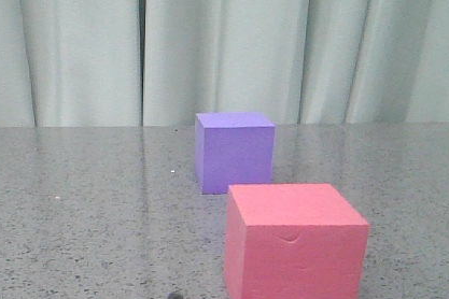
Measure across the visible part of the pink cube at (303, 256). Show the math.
Actual size: about 7.5 cm
Opposite edges: (225, 256), (363, 256)
Size in the image = 363 - 225 = 138 px
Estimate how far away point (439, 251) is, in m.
0.358
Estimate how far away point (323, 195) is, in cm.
28.7
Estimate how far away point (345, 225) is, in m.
0.250
